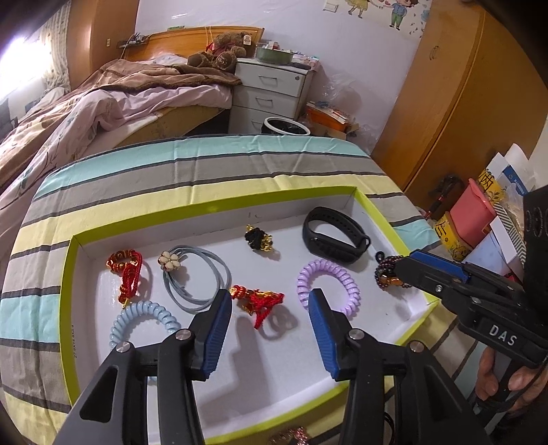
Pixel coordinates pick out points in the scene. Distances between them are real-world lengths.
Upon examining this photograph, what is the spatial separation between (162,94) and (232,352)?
3.029ft

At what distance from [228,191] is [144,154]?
143 mm

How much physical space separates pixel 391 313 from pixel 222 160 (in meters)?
0.255

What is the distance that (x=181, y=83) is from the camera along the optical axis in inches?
27.90

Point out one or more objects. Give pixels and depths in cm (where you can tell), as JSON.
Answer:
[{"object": "shallow tray", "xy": [67, 274]}, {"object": "purple coil tie", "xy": [327, 286]}, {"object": "grey band", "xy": [199, 277]}, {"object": "striped cloth", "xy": [206, 171], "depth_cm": 23.0}, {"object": "blue coil tie", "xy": [146, 323]}, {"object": "red knot charm", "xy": [127, 270], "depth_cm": 12.3}]

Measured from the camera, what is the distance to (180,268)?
150 mm

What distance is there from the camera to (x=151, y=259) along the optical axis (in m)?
0.148

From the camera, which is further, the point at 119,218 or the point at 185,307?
the point at 119,218

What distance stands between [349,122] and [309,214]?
1405 millimetres

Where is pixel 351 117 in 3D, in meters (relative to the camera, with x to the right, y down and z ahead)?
(0.584, -0.899, 1.280)

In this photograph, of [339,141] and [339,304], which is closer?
[339,304]

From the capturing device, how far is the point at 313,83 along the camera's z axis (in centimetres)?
114.6

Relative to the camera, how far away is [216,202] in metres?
0.161

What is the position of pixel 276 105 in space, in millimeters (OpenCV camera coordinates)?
(27, -754, 1007)

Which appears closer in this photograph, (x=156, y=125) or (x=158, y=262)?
(x=158, y=262)

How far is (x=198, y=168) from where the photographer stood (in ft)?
0.759

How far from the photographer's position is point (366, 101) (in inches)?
45.87

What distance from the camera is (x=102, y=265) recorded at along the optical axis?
132mm
